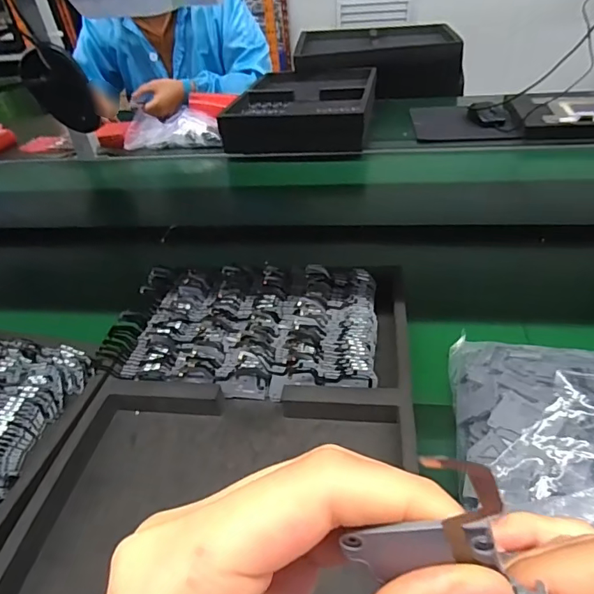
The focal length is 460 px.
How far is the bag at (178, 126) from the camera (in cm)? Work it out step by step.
Edges: (125, 132), (218, 127)
Real size ~ 20.8 cm
Size in pixels = sqrt((218 - 125)**2 + (132 - 127)**2) = 93 px
Distance from the camera = focal length * real size / size in pixels = 460 * 20.8 / 93 = 102.9 cm
